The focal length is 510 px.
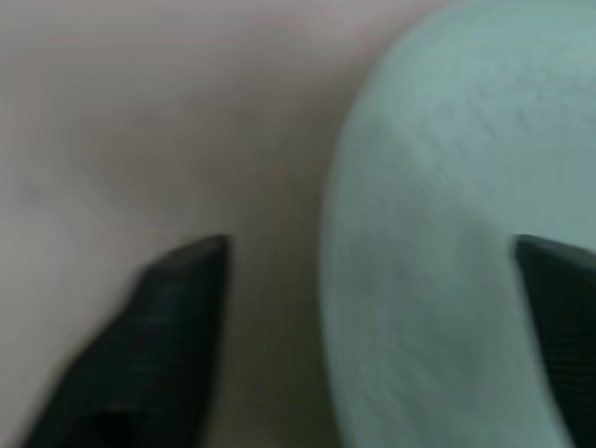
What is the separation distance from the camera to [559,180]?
14.1 centimetres

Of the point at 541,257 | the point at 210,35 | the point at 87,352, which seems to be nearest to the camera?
the point at 87,352

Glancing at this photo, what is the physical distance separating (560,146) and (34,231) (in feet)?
0.45

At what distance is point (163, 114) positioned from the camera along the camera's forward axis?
4.56 inches

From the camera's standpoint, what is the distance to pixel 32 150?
0.11 meters

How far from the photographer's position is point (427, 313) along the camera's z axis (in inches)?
4.34

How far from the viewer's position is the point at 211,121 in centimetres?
11.8

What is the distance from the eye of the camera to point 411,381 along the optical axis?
103 mm

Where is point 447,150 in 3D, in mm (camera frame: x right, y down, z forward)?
(39, -19, 130)

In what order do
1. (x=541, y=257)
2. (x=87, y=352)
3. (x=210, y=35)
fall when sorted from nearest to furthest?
1. (x=87, y=352)
2. (x=541, y=257)
3. (x=210, y=35)

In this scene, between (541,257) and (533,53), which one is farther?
(533,53)

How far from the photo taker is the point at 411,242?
0.12 meters

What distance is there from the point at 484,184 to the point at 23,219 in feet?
0.35

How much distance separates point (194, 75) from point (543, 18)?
106 mm

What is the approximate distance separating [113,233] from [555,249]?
86mm

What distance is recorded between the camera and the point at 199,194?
113 millimetres

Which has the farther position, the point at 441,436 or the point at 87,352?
the point at 441,436

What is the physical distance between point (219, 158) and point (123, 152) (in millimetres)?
20

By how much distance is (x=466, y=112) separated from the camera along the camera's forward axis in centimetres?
13.5

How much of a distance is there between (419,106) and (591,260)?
62 millimetres

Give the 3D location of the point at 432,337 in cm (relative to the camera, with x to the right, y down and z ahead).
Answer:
(2.9, 2.4, 10.8)

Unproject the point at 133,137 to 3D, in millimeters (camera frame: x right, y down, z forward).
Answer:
(-35, -19, 112)

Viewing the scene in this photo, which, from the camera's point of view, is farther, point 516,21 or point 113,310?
point 516,21
